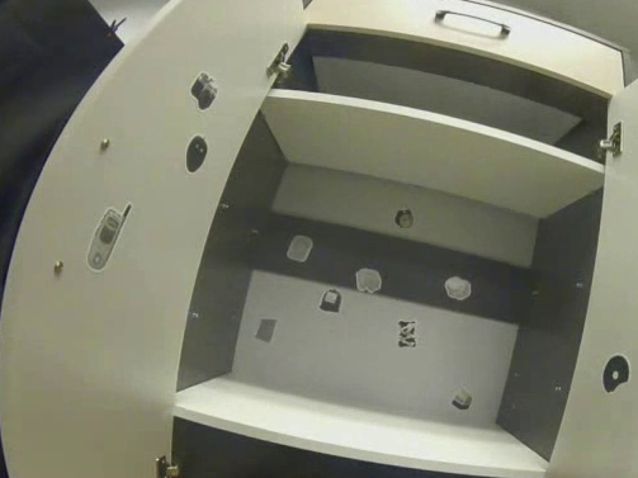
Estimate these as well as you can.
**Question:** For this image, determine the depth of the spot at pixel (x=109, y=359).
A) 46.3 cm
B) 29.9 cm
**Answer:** B

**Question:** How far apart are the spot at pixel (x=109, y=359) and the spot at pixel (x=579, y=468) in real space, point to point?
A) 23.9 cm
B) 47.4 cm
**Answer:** B

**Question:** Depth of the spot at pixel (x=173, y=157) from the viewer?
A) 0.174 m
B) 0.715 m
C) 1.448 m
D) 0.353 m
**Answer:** D

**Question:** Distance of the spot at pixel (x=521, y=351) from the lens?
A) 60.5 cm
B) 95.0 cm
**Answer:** A

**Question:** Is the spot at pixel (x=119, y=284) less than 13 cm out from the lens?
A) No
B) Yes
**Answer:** A

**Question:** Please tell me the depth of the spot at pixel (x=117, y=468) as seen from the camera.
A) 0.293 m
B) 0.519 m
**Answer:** A

